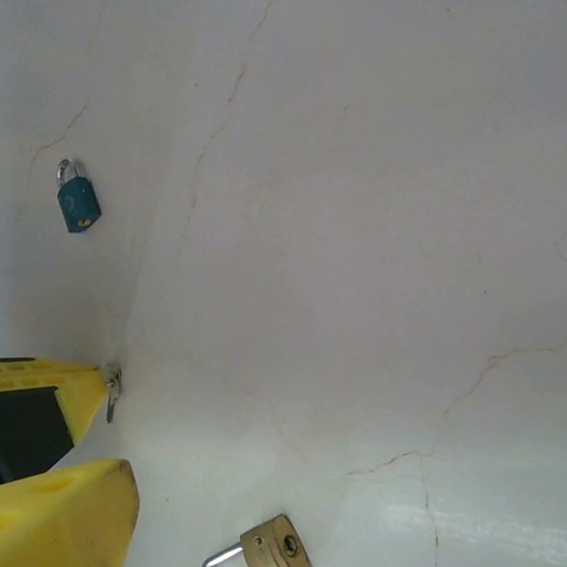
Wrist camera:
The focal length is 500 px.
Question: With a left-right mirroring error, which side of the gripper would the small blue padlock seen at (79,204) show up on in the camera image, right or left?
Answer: Right.

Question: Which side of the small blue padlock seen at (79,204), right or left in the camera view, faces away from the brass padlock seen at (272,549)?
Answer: Left.

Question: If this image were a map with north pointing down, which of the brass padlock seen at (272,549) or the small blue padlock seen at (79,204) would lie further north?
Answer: The brass padlock.

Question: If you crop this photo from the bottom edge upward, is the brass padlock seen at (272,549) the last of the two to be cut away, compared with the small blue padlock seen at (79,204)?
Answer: No.

